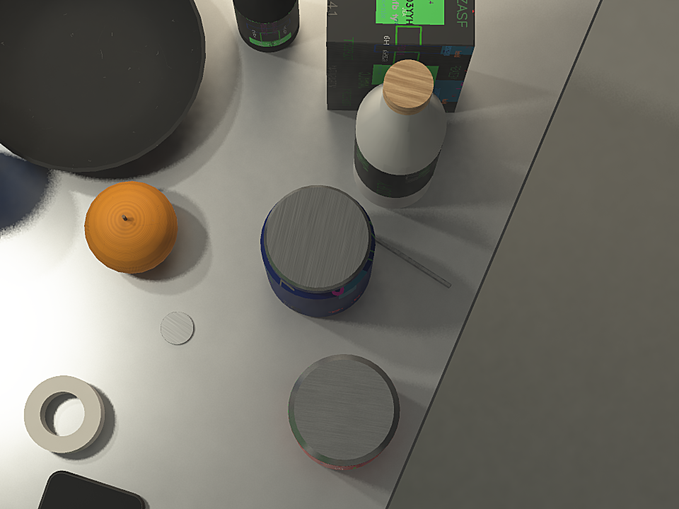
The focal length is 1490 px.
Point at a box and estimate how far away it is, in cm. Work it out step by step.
Pixel: (393, 39)
Endpoints: (326, 56), (471, 56)
Size in the image = 471 - 326 = 145 px
True size ≈ 9.6 cm
Depth = focal length · true size / size in the image = 1490 · 9.6 / 145 = 98.6 cm
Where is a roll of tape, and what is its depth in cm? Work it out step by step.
Pixel: (41, 404)
Endpoints: (25, 406), (103, 422)
Size in the image = √((103 - 25)² + (422 - 406)²) = 80 px
True size ≈ 5.8 cm
Depth = focal length · true size / size in the image = 1490 · 5.8 / 80 = 108.0 cm
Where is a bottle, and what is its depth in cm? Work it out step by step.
Pixel: (399, 136)
Endpoints: (357, 121), (441, 146)
Size in the image = √((441 - 357)² + (146 - 121)²) = 88 px
True size ≈ 5.8 cm
Depth = focal length · true size / size in the image = 1490 · 5.8 / 88 = 98.2 cm
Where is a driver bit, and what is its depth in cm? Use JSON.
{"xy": [412, 262], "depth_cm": 110.5}
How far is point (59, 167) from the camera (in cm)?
107.7
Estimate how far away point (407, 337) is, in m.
1.099
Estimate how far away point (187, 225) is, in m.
1.113
